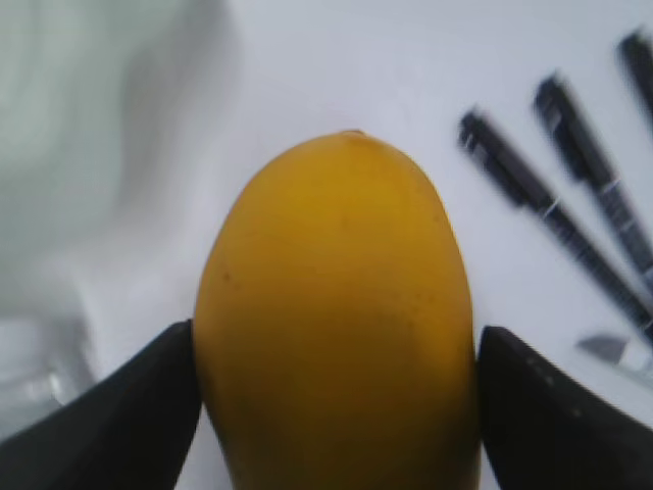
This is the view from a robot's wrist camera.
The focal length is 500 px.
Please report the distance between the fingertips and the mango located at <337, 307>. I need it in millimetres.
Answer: 37 mm
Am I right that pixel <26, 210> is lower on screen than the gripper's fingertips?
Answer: no
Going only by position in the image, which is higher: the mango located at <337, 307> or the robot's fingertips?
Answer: the mango located at <337, 307>
